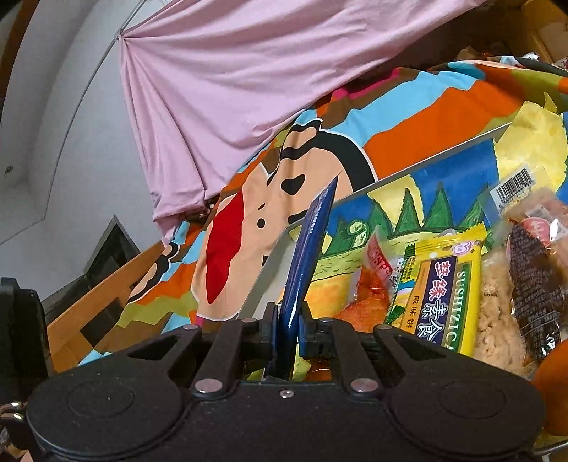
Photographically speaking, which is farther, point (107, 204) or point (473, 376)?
point (107, 204)

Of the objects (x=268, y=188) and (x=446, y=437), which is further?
(x=268, y=188)

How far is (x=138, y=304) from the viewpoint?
485 mm

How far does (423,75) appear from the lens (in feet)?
1.021

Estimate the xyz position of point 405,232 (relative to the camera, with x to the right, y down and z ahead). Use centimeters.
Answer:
(11.0, -1.1, 22.9)

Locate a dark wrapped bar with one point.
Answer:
[533,284]

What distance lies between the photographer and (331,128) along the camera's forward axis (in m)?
0.399

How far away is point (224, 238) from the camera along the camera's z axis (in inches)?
15.74

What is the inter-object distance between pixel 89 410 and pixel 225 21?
81.0 cm

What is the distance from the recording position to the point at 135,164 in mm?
1095

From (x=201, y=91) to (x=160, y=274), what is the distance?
1.827 ft

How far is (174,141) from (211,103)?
186mm

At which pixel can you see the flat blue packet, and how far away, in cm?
(307, 256), 13.2 cm

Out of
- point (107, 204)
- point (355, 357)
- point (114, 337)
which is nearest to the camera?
point (355, 357)

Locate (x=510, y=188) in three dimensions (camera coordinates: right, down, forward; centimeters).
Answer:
(13.7, -3.4, 11.7)

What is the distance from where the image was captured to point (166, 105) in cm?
78.8

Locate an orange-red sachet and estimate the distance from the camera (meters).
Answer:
[369,284], 0.161 meters

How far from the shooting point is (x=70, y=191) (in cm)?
136.2

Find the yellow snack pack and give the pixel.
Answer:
(440, 284)

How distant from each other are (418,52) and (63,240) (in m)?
2.523

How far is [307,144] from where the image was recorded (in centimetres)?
42.1
